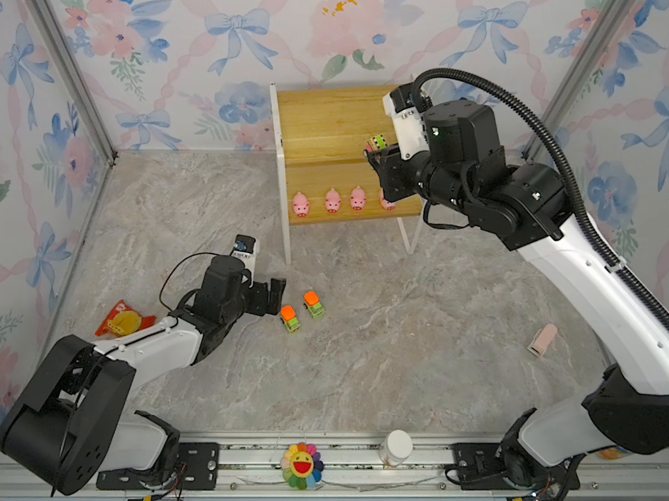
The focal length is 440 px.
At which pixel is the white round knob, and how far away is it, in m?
(397, 446), 0.708 m
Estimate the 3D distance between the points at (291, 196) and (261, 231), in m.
0.196
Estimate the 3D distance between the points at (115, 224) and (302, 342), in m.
0.541
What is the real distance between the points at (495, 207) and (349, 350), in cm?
54.5
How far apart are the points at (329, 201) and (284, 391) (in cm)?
37.4
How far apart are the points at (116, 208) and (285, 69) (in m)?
0.544
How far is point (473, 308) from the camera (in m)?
0.942
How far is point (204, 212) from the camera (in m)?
1.099
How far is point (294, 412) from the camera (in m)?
0.815
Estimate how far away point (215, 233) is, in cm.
106.2
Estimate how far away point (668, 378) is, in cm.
39.8
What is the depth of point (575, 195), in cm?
41.3
